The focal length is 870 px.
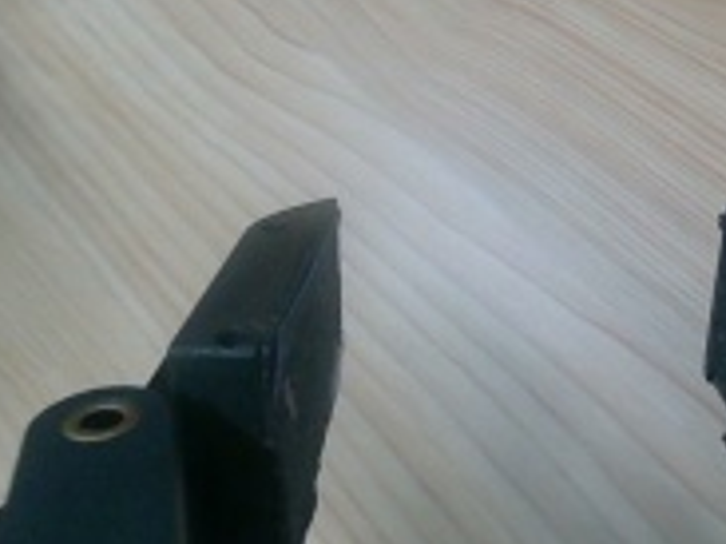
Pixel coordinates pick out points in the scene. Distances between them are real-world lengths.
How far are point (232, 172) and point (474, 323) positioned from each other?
0.074 meters

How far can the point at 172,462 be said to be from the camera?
6.7cm

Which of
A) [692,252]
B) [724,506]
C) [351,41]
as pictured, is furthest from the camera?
[351,41]

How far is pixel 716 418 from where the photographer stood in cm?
16.8

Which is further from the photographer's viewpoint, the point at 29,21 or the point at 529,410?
the point at 29,21

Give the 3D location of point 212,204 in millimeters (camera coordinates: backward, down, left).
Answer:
(-214, -17, 36)

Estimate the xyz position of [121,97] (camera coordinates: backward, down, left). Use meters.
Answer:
(-0.237, -0.047, 0.064)

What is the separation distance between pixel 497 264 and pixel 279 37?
95 mm

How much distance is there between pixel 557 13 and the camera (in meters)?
0.229

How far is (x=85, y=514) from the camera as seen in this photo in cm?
6.2

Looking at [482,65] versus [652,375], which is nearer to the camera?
[652,375]

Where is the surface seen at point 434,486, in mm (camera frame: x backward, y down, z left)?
(-171, 42, -14)

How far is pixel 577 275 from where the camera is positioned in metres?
0.189

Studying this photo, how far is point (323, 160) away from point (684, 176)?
0.287 feet

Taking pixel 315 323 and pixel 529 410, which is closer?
pixel 315 323

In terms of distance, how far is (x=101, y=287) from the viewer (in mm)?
206

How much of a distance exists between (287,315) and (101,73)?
0.605 feet

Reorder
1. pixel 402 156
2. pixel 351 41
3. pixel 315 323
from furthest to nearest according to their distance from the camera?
pixel 351 41 → pixel 402 156 → pixel 315 323

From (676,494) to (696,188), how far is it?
7.3 centimetres

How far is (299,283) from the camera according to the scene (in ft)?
0.280

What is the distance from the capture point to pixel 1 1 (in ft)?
0.864

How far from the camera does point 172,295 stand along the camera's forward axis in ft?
0.664
